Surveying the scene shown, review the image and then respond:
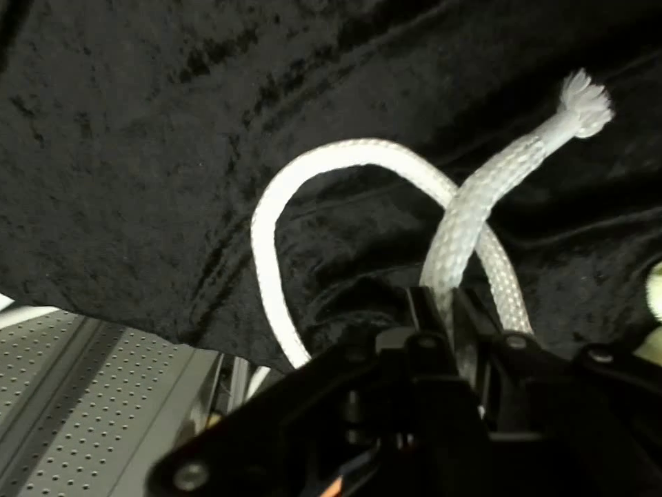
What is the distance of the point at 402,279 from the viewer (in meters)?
0.308

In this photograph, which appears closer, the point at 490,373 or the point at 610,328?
the point at 490,373

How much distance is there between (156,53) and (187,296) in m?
0.152

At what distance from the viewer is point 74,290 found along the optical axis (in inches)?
14.08

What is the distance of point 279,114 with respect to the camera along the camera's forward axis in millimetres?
276

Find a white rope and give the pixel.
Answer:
(363,152)

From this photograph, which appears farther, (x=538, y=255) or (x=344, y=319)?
(x=344, y=319)

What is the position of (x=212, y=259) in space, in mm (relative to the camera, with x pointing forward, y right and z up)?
(326, -76, -7)

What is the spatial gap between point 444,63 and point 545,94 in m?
0.053

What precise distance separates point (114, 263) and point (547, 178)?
27.4 centimetres

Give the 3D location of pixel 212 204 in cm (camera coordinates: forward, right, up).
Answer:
(30.9, -7.1, 2.6)

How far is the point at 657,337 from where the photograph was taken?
293 millimetres

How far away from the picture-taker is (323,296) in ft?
1.052

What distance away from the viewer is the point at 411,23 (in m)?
0.244

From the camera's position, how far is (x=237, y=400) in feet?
4.727

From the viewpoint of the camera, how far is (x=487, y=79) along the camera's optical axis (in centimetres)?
25.1

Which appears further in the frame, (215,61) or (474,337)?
(215,61)

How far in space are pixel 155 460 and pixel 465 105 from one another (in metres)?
0.930
